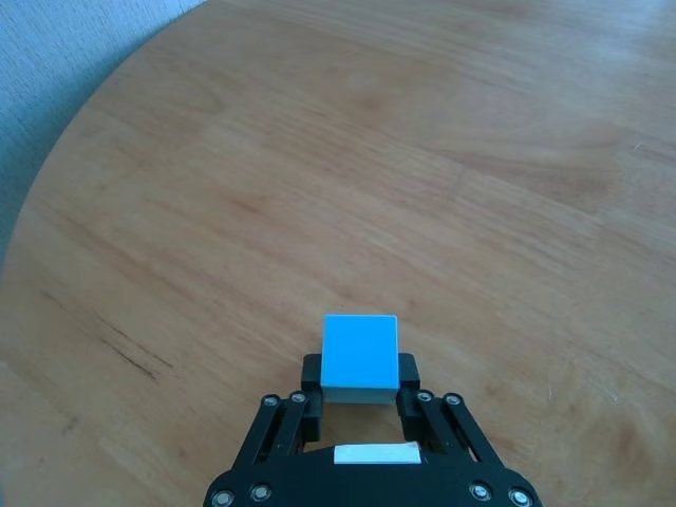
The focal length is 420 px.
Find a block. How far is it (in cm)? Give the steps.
Pixel: (360, 353)
Edges: (360, 315), (360, 402)
Apparent span = 402 - 315 = 87 px
Physical span: about 3.5 cm
Depth = focal length * physical span / apparent span = 420 * 3.5 / 87 = 16.9 cm
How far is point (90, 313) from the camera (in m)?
0.217
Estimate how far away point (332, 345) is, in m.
0.168
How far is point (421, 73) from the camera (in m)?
0.294
